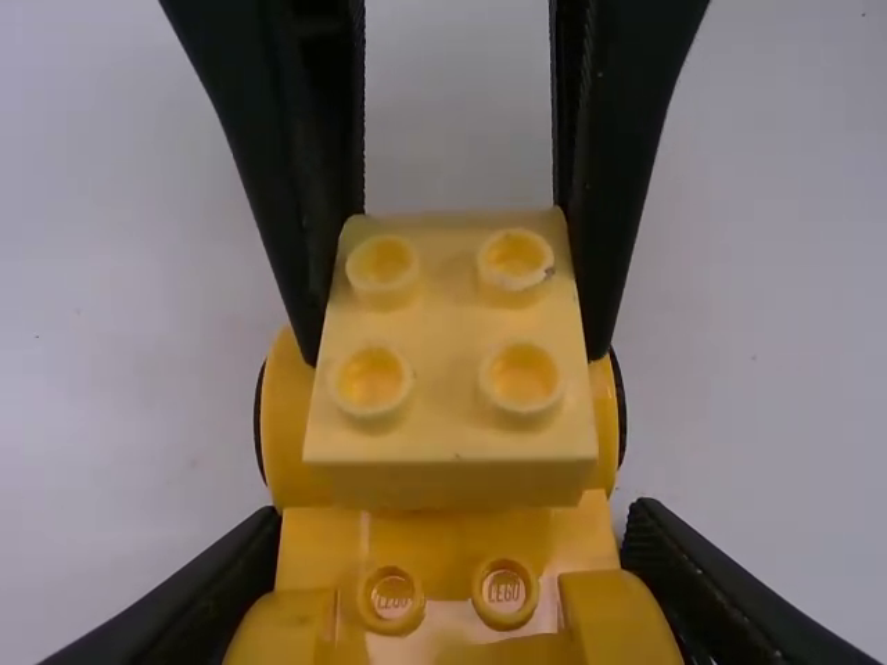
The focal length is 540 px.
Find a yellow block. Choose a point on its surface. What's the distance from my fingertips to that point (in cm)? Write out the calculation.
Where the fingertips would meet: at (458, 534), depth ≈ 9.5 cm
Yellow block: at (451, 398), depth ≈ 6.3 cm
Forward = object depth - fingertip depth = 6.3 - 9.5 = -3.2 cm
Right of the fingertips ≈ -0.1 cm
Down from the fingertips ≈ -2.7 cm
Total distance = √(forward² + right² + down²) = √((-3.2)² + (-0.1)² + (-2.7)²) = 4.2 cm
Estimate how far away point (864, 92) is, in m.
0.17
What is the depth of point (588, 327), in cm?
7.6
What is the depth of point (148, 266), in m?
0.14
